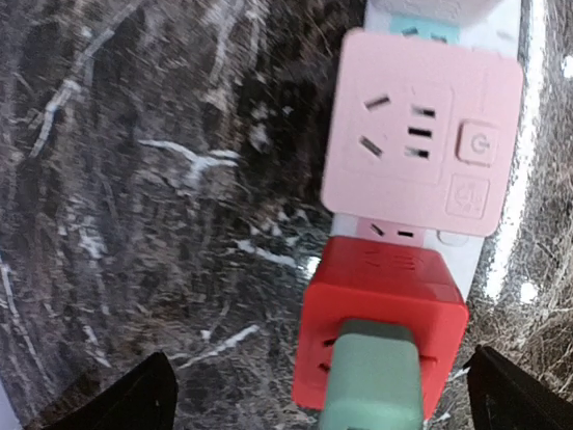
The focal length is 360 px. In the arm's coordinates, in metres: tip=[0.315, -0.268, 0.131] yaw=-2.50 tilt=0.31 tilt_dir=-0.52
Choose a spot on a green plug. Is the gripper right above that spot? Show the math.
Green plug: at (373, 393)
Where the gripper would land: (324, 375)
Offset right in the image ≈ 0.014 m
Offset up in the image ≈ 0.003 m
Image right, in the arm's axes = (cos(yaw), sin(yaw)) = (cos(-2.50), sin(-2.50)) = (-0.801, -0.598)
Image up, in the arm's axes = (-sin(yaw), cos(yaw)) = (0.598, -0.801)
Move = offset right × image right + offset up × image up = 0.014 × (-0.801, -0.598) + 0.003 × (0.598, -0.801) = (-0.009, -0.011) m
New position = tip + move = (0.315, -0.268) + (-0.009, -0.011) = (0.306, -0.279) m
Distance to move = √((-0.009)² + (-0.011)²) = 0.014 m
Lined up (within 0.02 m)? 0.014 < 0.02, so yes
